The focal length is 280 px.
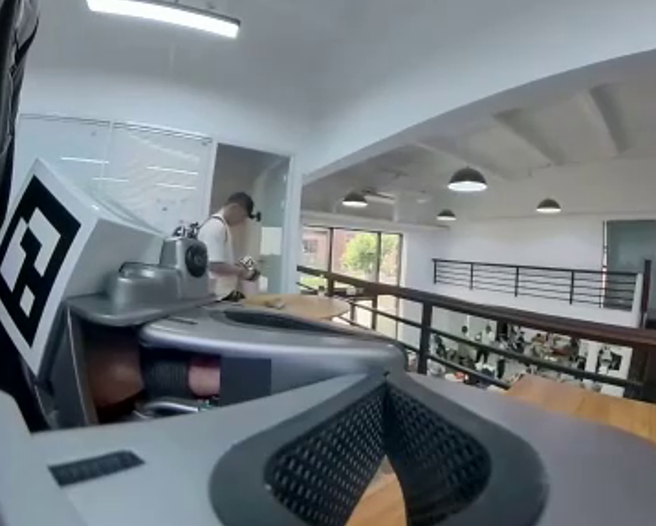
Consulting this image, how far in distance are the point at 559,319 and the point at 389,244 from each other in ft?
23.72

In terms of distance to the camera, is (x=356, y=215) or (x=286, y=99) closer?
(x=286, y=99)

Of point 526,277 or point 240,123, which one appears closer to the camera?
point 240,123

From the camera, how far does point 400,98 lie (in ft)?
6.15

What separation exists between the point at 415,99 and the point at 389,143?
0.46m

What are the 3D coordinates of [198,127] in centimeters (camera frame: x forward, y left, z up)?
(280.1, 145.3, 142.7)

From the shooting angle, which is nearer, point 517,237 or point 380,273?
point 517,237

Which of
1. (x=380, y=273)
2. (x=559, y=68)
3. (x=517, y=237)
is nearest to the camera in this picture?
(x=559, y=68)

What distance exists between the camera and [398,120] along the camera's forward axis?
6.152 feet

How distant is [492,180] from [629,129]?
3.69 meters

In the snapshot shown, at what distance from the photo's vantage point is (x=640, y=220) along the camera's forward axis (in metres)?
3.49

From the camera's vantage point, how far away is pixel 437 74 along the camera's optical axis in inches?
60.26

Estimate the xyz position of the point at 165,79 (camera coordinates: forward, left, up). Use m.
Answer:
(2.556, 1.843, 1.899)

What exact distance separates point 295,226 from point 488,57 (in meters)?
2.70

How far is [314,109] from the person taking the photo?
331.9cm

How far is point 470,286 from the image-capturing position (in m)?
7.11

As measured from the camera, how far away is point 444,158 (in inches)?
222.26

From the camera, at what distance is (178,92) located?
2648mm

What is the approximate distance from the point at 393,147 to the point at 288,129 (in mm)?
1603

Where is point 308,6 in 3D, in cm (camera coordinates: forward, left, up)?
(217.3, 32.5, 252.3)

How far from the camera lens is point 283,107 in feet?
10.38

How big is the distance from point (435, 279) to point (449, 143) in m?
4.46

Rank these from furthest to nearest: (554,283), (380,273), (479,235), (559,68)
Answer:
(380,273) > (479,235) > (554,283) > (559,68)
